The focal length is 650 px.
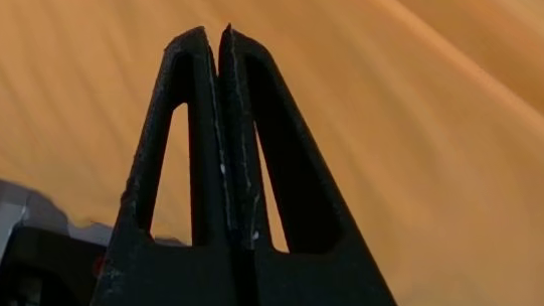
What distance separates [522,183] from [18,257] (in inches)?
27.45

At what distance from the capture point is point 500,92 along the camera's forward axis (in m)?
0.255

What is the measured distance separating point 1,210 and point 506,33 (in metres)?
0.691

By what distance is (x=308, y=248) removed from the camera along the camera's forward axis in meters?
0.098

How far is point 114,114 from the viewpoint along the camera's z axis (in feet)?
1.044

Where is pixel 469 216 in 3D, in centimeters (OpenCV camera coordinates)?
(7.4, 2.3, 27.3)

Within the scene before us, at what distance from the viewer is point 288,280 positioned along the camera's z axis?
8.5cm

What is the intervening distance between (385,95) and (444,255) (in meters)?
0.066

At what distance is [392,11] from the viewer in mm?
258

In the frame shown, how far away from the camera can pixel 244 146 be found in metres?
0.100

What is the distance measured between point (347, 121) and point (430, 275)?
0.068 metres

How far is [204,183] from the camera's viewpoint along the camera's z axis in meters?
0.096

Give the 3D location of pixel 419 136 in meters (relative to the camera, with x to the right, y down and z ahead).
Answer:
(0.056, -0.008, 0.271)

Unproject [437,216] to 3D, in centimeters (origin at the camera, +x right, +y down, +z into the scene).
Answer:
(6.3, 2.4, 27.6)

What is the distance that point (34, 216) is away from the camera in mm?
797

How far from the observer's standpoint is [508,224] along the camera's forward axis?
27.0 cm
